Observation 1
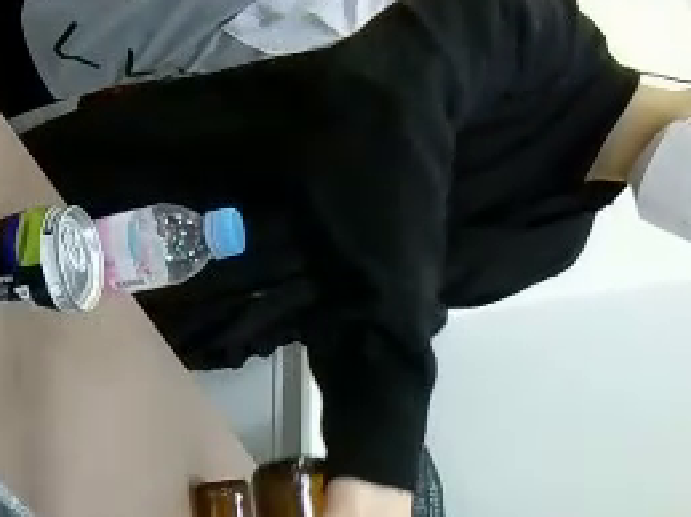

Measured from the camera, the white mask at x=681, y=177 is 0.9 metres away.
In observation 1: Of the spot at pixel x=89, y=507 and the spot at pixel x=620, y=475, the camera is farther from the spot at pixel x=620, y=475.
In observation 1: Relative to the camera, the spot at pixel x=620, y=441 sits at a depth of 3.1 metres.
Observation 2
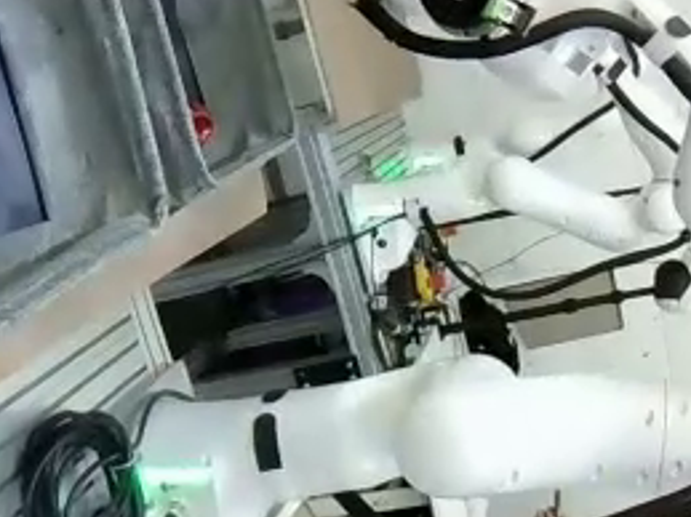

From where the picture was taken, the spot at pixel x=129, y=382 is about 1.0 metres away.
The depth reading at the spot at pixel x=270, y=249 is 2.0 metres.
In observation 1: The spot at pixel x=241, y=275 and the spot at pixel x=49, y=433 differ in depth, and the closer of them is the spot at pixel x=49, y=433.
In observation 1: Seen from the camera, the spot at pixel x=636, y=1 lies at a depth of 2.2 metres.
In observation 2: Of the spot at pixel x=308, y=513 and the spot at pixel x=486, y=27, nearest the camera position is the spot at pixel x=486, y=27.
